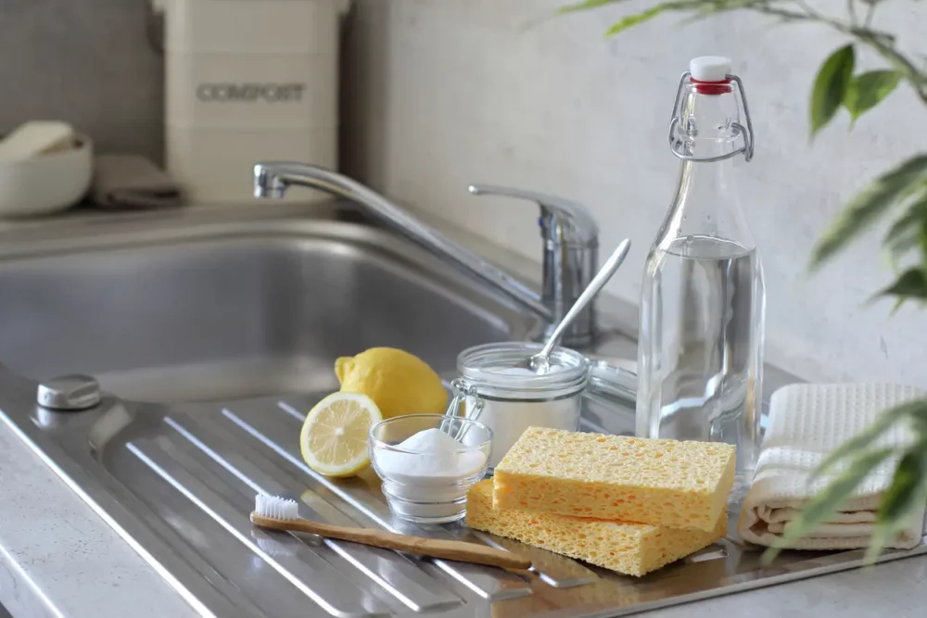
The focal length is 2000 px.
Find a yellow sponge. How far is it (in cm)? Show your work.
Pixel: (590, 535)
Edge pixels: (466, 516), (718, 538)
Apparent size = sqrt((718 - 466)^2 + (538 - 516)^2) = 253 px
Actual size: about 15.3 cm
Distance from the camera = focal length * actual size / apparent size = 2000 * 15.3 / 253 = 120.9 cm
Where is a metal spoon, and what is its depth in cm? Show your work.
Pixel: (578, 307)
Edge pixels: (531, 370), (629, 239)
Apparent size = sqrt((629 - 531)^2 + (370 - 239)^2) = 164 px
Actual size: about 11.7 cm
Distance from the camera = focal length * actual size / apparent size = 2000 * 11.7 / 164 = 142.7 cm
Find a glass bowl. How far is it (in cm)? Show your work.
Pixel: (429, 464)
Edge pixels: (377, 474), (489, 451)
Apparent size = sqrt((489 - 377)^2 + (474 - 451)^2) = 114 px
Actual size: about 7.3 cm
Distance from the camera = focal length * actual size / apparent size = 2000 * 7.3 / 114 = 128.1 cm
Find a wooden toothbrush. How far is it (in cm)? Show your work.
Pixel: (379, 538)
Edge pixels: (251, 513), (529, 566)
Apparent size = sqrt((529 - 251)^2 + (566 - 513)^2) = 283 px
Actual size: about 17.6 cm
Distance from the camera = focal length * actual size / apparent size = 2000 * 17.6 / 283 = 124.4 cm
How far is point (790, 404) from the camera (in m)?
1.34
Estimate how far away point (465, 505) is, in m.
1.28
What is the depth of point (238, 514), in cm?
131.0
